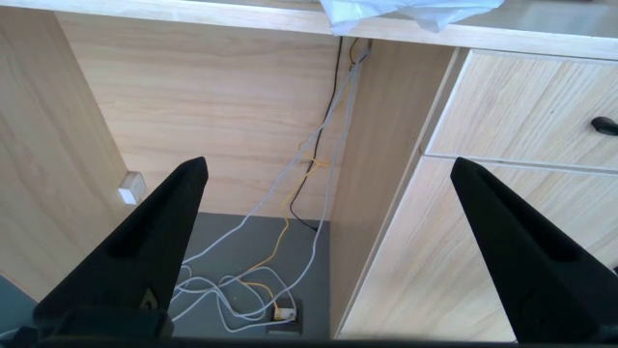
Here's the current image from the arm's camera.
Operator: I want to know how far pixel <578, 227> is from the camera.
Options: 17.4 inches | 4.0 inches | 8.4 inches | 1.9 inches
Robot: 17.4 inches
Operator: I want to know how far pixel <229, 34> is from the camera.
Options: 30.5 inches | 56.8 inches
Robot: 30.5 inches
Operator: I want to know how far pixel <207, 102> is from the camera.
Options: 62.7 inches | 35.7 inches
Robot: 35.7 inches
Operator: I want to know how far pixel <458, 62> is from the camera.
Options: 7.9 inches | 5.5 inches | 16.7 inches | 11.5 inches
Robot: 11.5 inches
